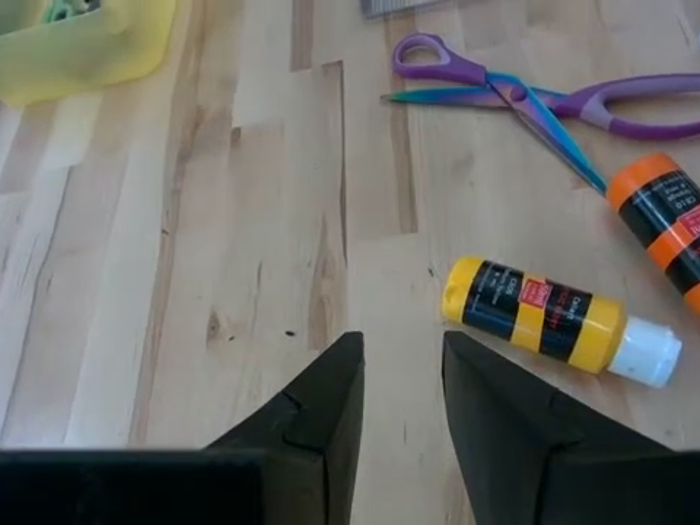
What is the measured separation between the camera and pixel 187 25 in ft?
1.39

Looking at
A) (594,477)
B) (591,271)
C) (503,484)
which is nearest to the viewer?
(594,477)

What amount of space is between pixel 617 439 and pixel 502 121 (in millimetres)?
261

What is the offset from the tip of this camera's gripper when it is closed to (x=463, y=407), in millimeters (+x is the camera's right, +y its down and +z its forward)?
(9, 8, -20)

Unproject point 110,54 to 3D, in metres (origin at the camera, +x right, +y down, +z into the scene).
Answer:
(-0.195, -0.169, 0.387)

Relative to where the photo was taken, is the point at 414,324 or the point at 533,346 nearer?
the point at 533,346

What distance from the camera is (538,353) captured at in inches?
8.91

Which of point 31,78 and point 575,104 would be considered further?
point 31,78

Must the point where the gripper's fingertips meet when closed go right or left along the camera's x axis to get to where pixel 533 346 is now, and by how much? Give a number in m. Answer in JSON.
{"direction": "right", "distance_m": 0.070}

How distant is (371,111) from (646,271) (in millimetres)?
194

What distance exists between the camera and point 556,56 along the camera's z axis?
0.982 feet

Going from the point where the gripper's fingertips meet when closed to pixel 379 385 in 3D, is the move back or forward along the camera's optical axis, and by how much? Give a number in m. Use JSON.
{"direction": "forward", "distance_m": 0.132}

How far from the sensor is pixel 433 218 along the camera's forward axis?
274mm

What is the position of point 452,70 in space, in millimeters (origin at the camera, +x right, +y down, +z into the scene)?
(68, -126, 309)

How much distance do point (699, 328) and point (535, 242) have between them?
8.4cm

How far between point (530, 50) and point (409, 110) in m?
0.09

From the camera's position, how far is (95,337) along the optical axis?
305 millimetres

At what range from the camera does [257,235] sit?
30.4 centimetres

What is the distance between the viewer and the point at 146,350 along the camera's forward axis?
290 mm

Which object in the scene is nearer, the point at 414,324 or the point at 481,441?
the point at 481,441

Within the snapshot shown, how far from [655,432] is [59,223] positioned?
0.40 meters

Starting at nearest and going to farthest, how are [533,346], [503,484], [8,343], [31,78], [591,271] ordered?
[503,484], [533,346], [591,271], [8,343], [31,78]

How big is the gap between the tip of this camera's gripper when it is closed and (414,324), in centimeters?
14.4

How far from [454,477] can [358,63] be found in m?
0.28

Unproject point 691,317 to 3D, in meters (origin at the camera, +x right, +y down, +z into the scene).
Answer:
(0.160, 0.026, 0.214)

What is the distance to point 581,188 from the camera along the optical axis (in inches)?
10.09

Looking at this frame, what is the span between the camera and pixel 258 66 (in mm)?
374
